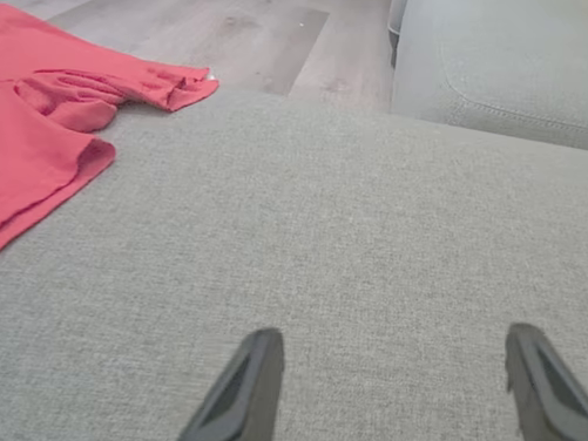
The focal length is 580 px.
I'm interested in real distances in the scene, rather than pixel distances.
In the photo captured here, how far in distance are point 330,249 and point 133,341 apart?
105 mm

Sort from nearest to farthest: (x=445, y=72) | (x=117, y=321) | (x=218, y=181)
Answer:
(x=117, y=321) → (x=218, y=181) → (x=445, y=72)

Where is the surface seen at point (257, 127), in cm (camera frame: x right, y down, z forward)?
(-2.4, -6.4, 42.2)

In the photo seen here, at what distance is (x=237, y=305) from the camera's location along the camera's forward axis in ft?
0.831

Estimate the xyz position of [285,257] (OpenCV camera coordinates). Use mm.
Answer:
(-4, 18, 282)

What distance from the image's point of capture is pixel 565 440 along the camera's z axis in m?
0.069

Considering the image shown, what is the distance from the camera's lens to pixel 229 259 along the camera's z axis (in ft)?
0.914

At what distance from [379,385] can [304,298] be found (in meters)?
0.057

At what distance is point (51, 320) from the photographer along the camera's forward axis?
242mm

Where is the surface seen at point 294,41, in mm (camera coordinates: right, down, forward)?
(9, -593, 2026)

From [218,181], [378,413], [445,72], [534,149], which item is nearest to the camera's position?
[378,413]

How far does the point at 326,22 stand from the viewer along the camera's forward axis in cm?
232.3

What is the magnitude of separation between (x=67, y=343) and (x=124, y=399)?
0.037m

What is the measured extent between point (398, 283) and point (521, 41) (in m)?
0.711

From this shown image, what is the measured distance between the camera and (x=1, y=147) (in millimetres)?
342

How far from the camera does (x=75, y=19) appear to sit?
1912 mm

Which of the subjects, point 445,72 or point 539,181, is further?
point 445,72

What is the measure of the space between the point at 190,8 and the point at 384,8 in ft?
3.139

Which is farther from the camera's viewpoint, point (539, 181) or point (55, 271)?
point (539, 181)

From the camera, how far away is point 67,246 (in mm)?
283

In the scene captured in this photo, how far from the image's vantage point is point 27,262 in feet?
0.891

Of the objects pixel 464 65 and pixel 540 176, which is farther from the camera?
pixel 464 65

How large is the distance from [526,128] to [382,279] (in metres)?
0.484
